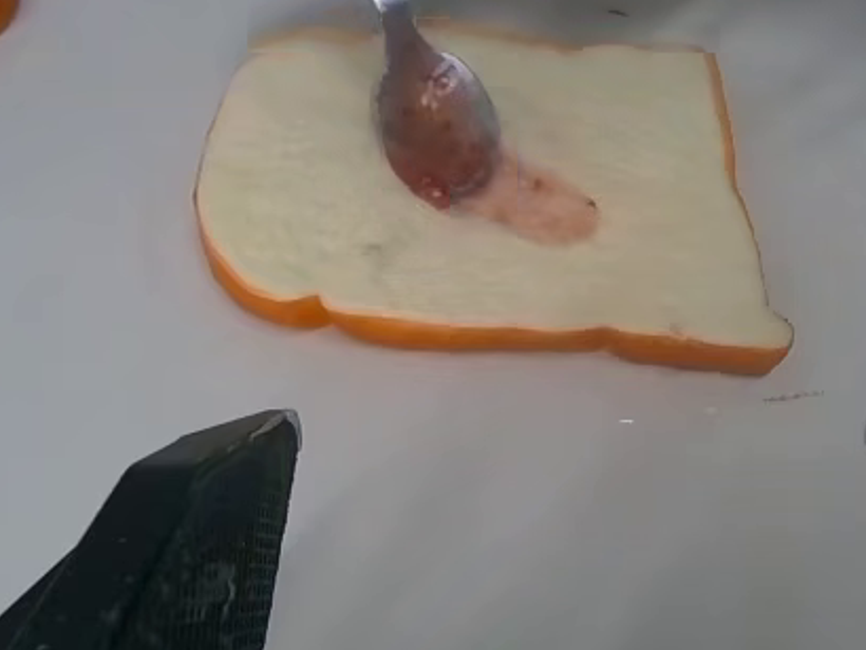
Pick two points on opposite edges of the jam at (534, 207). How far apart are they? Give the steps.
Physical size ≈ 2.8 cm
Edges: (491, 182), (586, 237)
Apparent size = √((586 − 491)² + (237 − 182)²) = 110 px
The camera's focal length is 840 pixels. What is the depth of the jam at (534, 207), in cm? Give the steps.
Distance = focal length × physical size ÷ apparent size = 840 × 2.8 ÷ 110 = 21.4 cm
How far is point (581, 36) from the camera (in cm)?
26.5
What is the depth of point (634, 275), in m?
0.20
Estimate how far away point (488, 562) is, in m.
0.16
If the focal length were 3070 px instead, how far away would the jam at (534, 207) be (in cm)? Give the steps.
Distance = focal length × physical size ÷ apparent size = 3070 × 2.8 ÷ 110 = 78.1 cm
